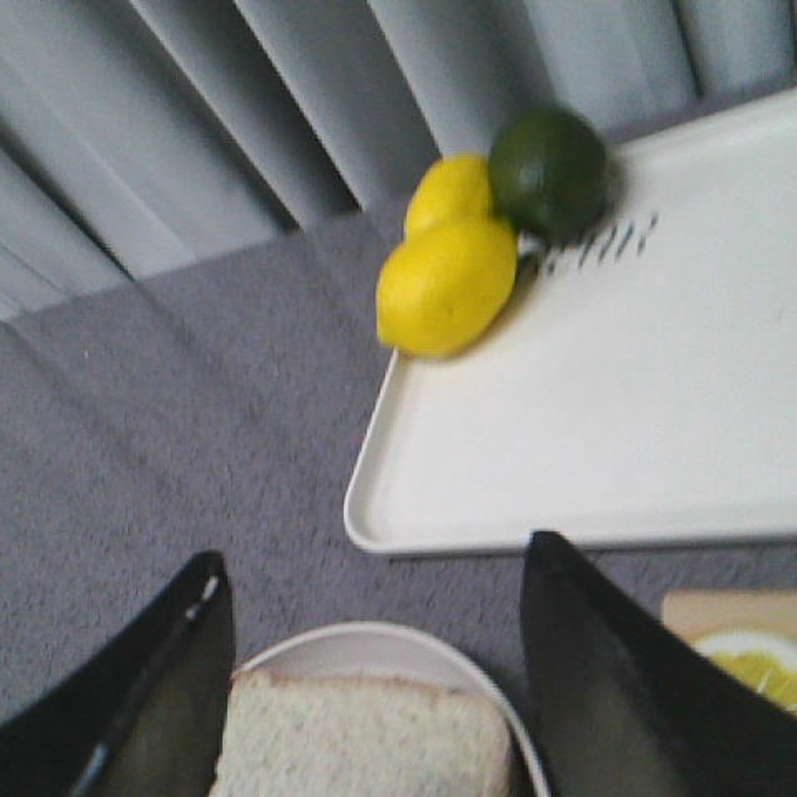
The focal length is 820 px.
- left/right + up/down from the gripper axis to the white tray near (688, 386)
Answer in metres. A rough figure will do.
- 0.14 metres right, 0.06 metres down
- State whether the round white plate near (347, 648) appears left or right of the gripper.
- left
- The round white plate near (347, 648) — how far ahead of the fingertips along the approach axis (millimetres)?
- 177 millimetres
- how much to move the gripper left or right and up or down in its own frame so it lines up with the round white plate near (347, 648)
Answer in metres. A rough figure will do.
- 0.01 metres left, 0.15 metres down
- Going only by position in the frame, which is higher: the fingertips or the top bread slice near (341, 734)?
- the fingertips
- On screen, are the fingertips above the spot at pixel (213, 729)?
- yes
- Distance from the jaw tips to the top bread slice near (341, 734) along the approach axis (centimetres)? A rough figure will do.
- 13 centimetres
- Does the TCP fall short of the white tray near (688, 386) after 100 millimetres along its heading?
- yes
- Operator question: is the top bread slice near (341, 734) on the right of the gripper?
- no
